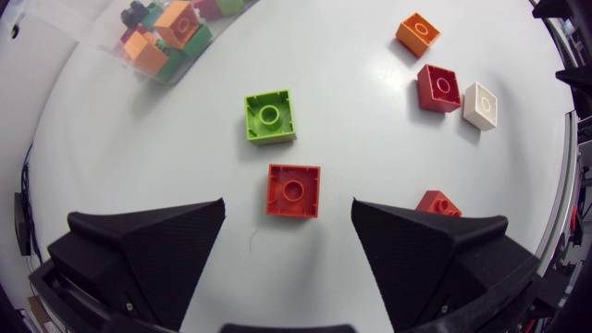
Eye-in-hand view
camera depth of the surface at <275, 242> - 143 millimetres
the surface at <116, 190> depth beyond the surface at <324, 320> - 39 millimetres
sensor-to-surface at <184, 217> distance - 68 millimetres
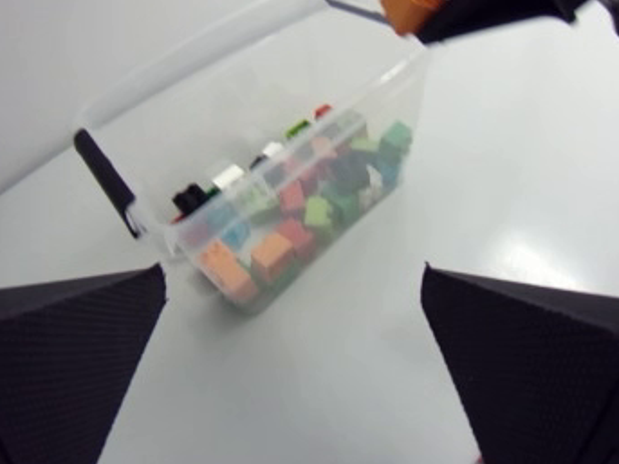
camera depth of the surface at <138, 306> - 90 millimetres
the surface at <195, 130> depth beyond the surface at <105, 165> - 146 millimetres
sensor-to-surface at <493, 376> distance - 75 millimetres
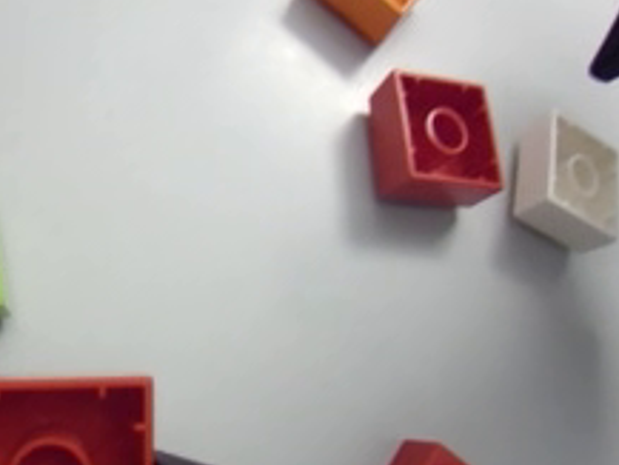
camera depth of the surface at <571, 346> - 202 millimetres
the surface at <312, 58> depth beyond the surface at <269, 437> - 35 millimetres
sensor-to-surface at <44, 432> distance - 90 millimetres
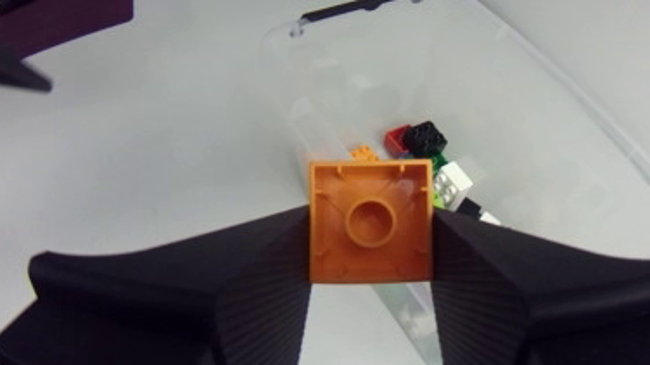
camera depth of the surface at <465, 37> - 305 millimetres
sensor-to-surface at <569, 194> distance - 276 millimetres
